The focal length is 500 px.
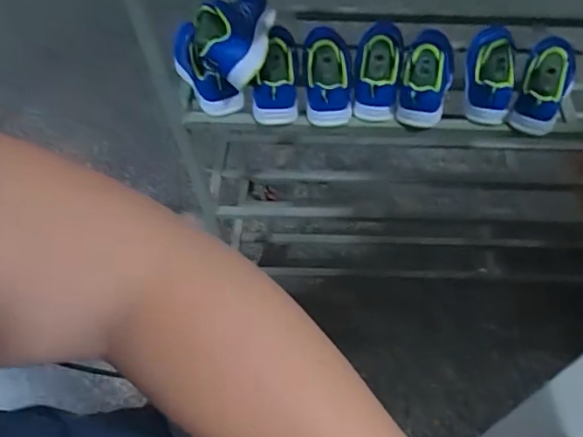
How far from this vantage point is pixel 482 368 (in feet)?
3.470

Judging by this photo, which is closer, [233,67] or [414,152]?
[233,67]

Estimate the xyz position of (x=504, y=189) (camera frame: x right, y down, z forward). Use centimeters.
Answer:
(55.5, -7.4, 125.1)

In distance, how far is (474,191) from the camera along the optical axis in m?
1.288

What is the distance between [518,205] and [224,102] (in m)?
0.868

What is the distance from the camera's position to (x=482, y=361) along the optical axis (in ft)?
3.479

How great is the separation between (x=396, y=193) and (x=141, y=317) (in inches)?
47.50

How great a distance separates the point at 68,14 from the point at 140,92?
13.1cm

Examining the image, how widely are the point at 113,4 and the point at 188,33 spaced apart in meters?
0.148

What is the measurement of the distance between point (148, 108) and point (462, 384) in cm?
84.6

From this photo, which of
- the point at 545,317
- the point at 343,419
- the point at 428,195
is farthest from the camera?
the point at 428,195

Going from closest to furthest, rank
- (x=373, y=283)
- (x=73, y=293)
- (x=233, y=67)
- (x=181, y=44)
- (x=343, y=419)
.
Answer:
1. (x=73, y=293)
2. (x=343, y=419)
3. (x=233, y=67)
4. (x=181, y=44)
5. (x=373, y=283)

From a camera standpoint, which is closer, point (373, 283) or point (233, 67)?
point (233, 67)

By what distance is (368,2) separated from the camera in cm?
82.2

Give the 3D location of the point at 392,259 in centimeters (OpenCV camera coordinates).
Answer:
(25.2, 10.1, 121.5)

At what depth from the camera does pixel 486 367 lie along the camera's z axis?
1.054 meters

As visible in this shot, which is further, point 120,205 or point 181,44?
point 181,44

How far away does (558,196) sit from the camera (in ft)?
3.898

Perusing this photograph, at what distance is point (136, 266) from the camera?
0.764ft

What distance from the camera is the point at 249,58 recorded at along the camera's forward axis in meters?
0.665

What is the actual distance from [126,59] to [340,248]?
26.54 inches

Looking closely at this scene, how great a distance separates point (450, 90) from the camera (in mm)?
790

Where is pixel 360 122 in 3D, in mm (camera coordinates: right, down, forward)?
(105, -143, 746)
